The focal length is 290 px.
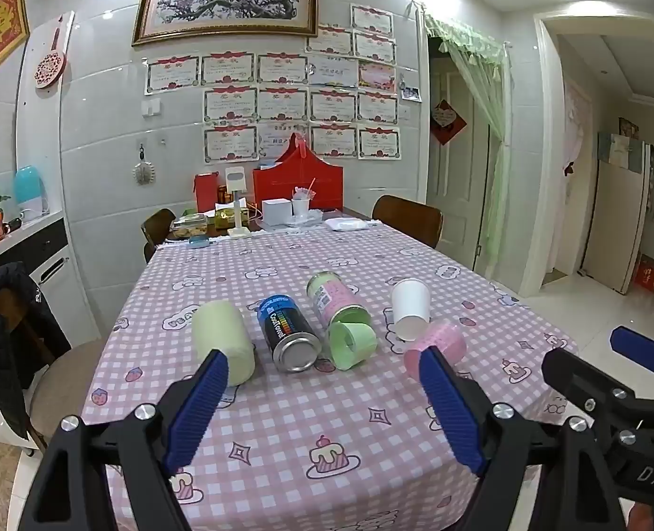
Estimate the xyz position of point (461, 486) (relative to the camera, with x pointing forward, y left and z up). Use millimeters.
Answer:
(259, -172, -278)

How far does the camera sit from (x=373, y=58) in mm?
1347

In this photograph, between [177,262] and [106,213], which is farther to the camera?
[106,213]

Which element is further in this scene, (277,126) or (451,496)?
(277,126)

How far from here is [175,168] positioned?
123.2cm

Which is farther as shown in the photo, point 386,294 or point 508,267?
point 508,267

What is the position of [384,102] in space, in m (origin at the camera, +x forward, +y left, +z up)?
(1.476, -0.336, 0.947)

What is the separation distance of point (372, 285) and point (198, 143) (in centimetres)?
114.6

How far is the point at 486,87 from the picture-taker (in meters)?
1.63

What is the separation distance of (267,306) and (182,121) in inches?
48.44

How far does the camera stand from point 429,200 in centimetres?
257.6

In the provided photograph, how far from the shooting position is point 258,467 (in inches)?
9.02

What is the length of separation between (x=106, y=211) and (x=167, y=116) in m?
0.57

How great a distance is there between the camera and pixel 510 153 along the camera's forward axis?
6.312 feet

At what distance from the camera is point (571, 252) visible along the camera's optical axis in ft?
7.82

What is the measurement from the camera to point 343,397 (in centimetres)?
32.6

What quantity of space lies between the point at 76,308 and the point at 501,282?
312.1 centimetres

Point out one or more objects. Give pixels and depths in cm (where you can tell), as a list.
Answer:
- green cup [352, 344]: 36.2 cm
- white paper cup [411, 309]: 42.1 cm
- pink cup [443, 344]
- pale yellow cup [224, 342]: 32.2 cm
- pink-green can [336, 297]: 42.8 cm
- pink checked tablecloth [301, 412]: 30.2 cm
